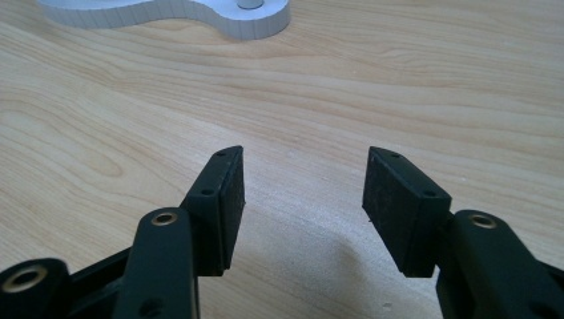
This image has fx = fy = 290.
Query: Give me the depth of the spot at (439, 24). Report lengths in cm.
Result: Approximately 21.6 cm.
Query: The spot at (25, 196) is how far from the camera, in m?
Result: Approximately 0.139 m.
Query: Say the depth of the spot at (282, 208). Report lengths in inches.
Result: Approximately 5.1 in.
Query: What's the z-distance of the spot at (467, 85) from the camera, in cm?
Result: Approximately 17.5 cm.
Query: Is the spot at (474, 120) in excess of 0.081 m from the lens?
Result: Yes.
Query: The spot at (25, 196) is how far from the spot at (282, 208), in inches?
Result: Approximately 4.9 in.
